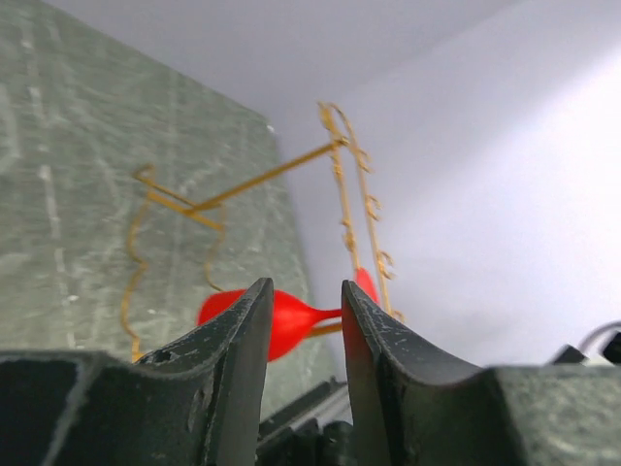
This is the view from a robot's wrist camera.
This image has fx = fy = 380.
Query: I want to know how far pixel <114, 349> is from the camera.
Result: Roughly 49 centimeters.
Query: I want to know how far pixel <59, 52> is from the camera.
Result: Roughly 56 centimeters.
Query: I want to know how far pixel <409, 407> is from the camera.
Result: Roughly 6 centimeters.
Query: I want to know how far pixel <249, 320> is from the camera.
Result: Roughly 10 centimeters.
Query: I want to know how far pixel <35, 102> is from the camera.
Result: Roughly 50 centimeters.
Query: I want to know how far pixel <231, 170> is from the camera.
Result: Roughly 84 centimeters.
